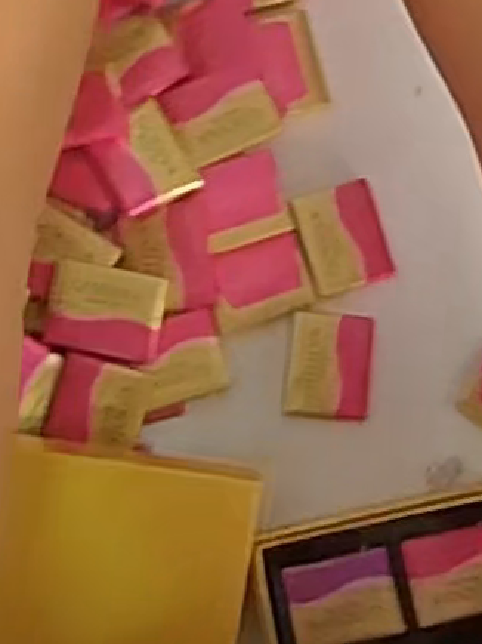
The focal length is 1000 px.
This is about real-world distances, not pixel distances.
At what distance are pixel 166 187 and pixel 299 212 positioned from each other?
0.168 ft

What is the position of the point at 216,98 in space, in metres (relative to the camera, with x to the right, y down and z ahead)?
(-0.009, -0.084, 0.384)

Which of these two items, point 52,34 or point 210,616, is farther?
point 210,616

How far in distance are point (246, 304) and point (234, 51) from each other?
98 millimetres

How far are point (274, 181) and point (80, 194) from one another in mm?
72

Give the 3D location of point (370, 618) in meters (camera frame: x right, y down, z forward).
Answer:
(0.045, 0.104, 0.346)

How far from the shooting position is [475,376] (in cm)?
38.2

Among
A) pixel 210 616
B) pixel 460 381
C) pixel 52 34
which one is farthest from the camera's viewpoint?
pixel 460 381

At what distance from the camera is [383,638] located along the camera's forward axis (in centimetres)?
34.5

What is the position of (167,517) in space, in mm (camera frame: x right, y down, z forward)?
(-25, 68, 351)

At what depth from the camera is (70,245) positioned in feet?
1.21

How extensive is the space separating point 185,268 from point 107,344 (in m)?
0.04

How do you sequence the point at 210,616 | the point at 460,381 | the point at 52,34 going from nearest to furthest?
the point at 52,34 < the point at 210,616 < the point at 460,381

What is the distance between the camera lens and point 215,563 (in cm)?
35.1

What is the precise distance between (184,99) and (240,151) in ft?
0.09

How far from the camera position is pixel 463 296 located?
38.6 cm

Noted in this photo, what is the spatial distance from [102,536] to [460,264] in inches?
6.66

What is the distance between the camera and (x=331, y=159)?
393 millimetres

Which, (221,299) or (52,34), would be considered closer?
(52,34)

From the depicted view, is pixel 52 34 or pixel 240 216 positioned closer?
pixel 52 34

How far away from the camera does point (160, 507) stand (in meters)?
0.35

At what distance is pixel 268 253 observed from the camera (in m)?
0.38

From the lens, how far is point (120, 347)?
0.36 m
